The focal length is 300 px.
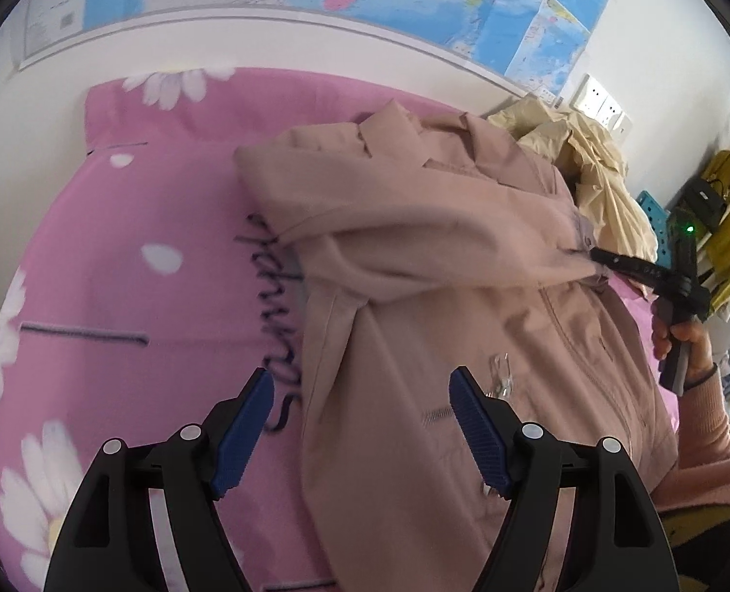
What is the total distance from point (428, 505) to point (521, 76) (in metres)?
0.546

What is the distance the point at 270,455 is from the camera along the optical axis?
0.130 m

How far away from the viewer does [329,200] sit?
0.176 m

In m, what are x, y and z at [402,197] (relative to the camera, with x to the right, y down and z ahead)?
(0.026, -0.067, 0.197)

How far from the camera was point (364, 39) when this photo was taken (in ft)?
0.901

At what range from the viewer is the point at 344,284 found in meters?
0.165

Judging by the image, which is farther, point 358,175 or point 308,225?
point 358,175

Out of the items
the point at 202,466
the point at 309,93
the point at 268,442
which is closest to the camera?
the point at 202,466

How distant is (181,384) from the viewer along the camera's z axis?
13.3cm

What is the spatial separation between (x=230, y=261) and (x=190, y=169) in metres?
0.125

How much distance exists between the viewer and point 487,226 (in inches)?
7.25

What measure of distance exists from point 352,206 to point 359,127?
16.9 cm

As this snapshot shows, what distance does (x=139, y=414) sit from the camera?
0.114 m

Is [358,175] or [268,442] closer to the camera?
[268,442]

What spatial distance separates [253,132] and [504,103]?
39.0cm

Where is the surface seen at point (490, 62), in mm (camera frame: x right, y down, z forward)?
(188, -348, 314)

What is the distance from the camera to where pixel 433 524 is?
10.1 cm

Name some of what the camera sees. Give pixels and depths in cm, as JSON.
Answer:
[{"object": "dusty-pink jacket", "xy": [457, 284], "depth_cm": 18.7}, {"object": "pink flowered sheet", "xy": [142, 214], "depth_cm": 18.3}]
